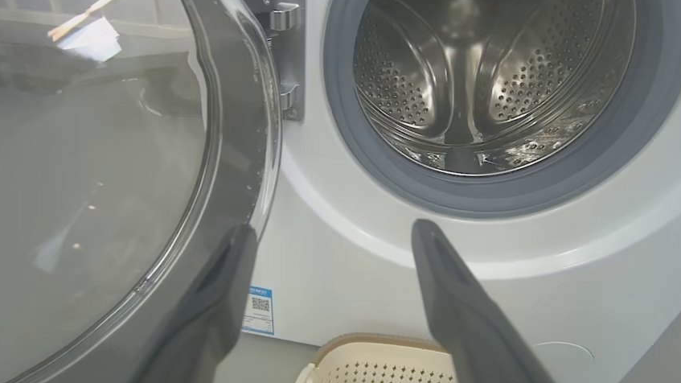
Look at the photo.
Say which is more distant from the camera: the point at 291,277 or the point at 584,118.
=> The point at 291,277.
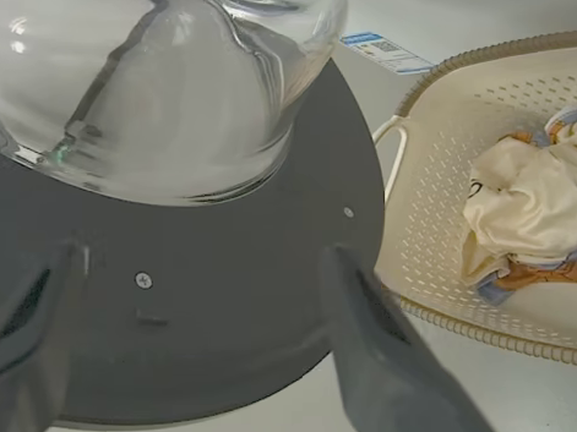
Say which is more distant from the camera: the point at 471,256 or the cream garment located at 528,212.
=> The point at 471,256.
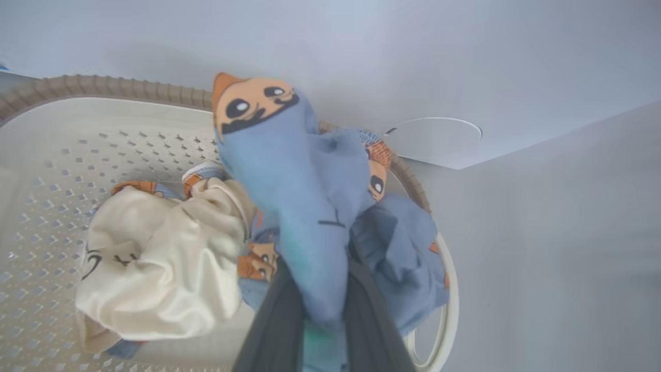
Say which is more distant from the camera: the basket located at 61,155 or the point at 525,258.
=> The point at 525,258.
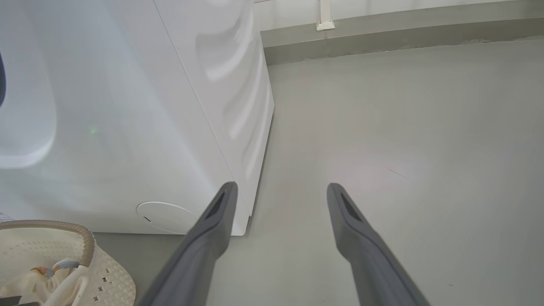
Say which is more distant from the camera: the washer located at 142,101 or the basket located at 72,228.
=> The basket.
